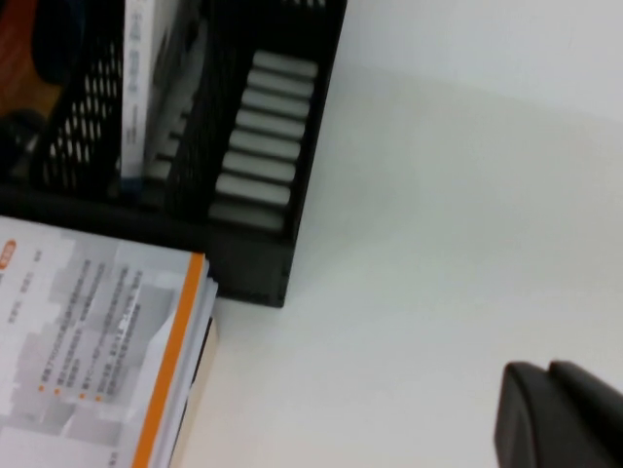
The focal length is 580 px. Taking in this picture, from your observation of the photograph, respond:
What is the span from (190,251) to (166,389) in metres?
0.09

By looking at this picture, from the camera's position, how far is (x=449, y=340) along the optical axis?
0.44 meters

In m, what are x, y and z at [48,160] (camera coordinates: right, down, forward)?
(-0.164, -0.052, 0.380)

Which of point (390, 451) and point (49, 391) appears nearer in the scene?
point (49, 391)

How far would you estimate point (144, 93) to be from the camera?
346 mm

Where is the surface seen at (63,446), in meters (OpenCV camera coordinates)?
(-0.122, 0.104, 0.300)

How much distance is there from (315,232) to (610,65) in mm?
315

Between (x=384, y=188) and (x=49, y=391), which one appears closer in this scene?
(x=49, y=391)

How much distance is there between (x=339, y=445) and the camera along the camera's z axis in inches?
15.28

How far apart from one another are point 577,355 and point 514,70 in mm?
268

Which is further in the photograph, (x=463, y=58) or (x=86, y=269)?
(x=463, y=58)

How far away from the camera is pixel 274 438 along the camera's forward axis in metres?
0.39

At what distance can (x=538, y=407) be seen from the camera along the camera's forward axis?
0.10 m

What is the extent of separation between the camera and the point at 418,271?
46.1cm

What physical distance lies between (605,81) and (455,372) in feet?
1.05

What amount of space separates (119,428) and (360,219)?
0.25 meters

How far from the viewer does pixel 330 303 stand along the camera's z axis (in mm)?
437

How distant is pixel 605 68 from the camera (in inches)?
21.10

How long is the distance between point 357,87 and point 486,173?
0.14 metres

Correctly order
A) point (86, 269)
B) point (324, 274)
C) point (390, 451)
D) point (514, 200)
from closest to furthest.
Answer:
point (86, 269), point (390, 451), point (324, 274), point (514, 200)

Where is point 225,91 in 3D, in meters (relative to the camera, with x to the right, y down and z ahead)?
(-0.065, -0.125, 0.491)

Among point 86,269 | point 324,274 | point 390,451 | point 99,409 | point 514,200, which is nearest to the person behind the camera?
point 99,409

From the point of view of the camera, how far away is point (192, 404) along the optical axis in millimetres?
369
